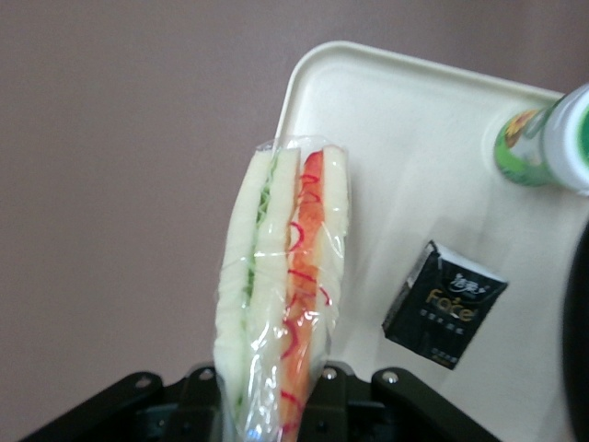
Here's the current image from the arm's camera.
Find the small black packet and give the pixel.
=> (444, 303)
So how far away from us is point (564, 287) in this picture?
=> approximately 24.7 cm
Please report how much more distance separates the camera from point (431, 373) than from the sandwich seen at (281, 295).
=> approximately 14.4 cm
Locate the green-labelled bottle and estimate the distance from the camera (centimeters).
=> (542, 145), 18.0 cm
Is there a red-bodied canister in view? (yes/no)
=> no
